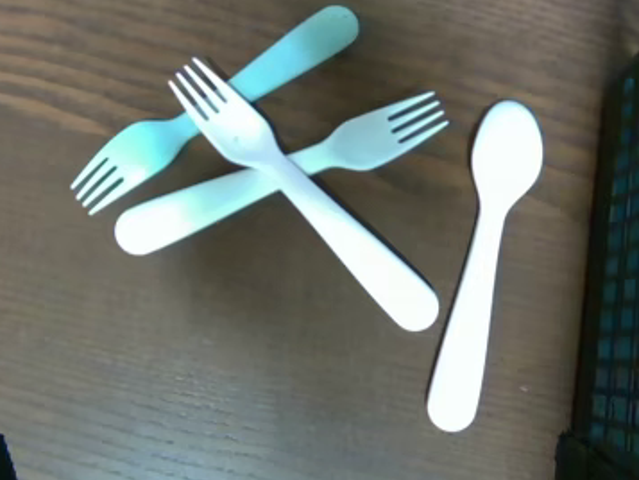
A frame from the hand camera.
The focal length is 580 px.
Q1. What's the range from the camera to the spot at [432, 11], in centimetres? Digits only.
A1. 30.1

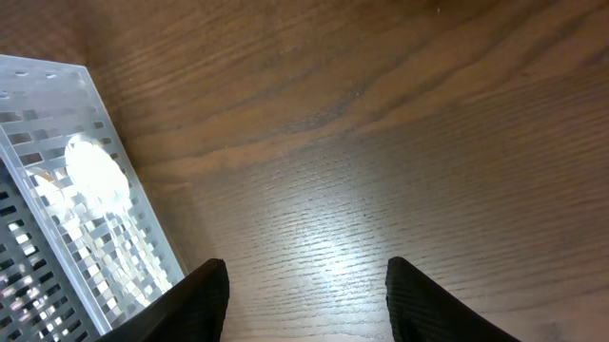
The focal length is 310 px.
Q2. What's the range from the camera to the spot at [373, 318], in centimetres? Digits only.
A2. 26.2

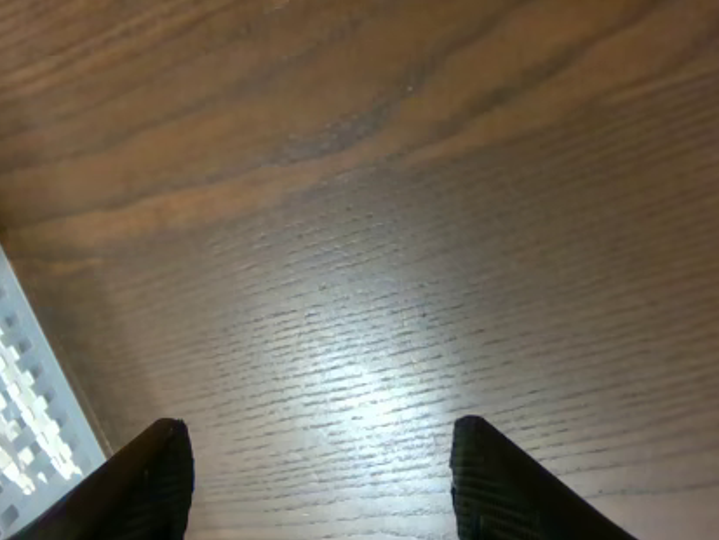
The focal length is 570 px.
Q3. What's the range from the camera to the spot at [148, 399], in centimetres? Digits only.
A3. 26.9

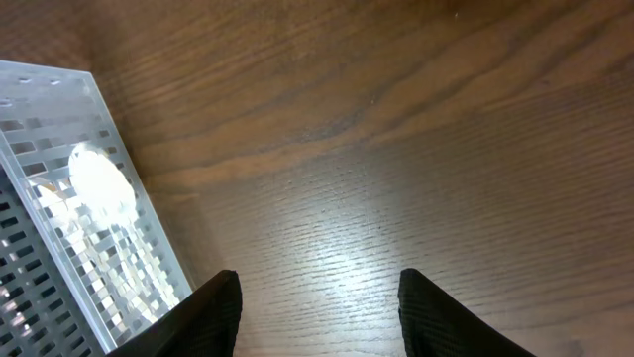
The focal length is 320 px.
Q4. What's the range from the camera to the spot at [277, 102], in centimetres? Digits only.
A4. 22.7

